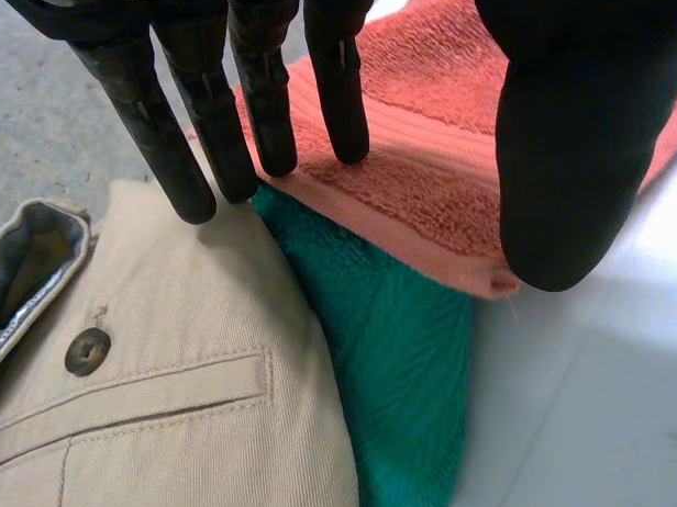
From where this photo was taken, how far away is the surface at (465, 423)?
around 12.2 cm
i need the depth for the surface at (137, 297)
around 14.7 cm
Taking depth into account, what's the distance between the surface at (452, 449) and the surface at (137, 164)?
around 54.4 cm
